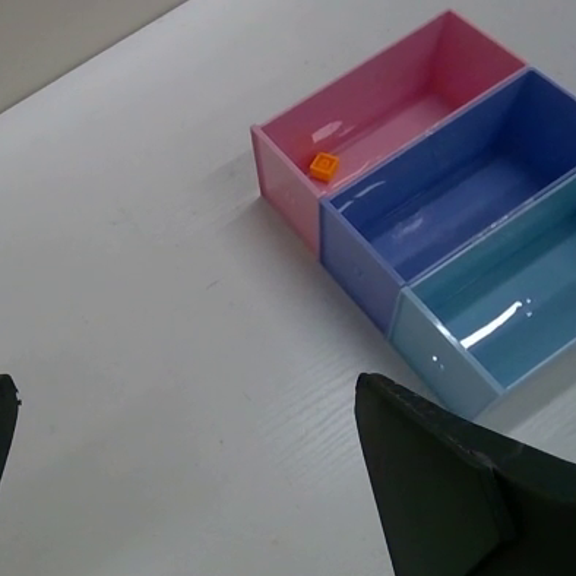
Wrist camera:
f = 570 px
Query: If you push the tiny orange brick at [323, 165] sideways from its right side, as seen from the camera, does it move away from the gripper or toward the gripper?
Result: toward the gripper
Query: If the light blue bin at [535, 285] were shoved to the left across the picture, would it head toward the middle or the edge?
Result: the middle
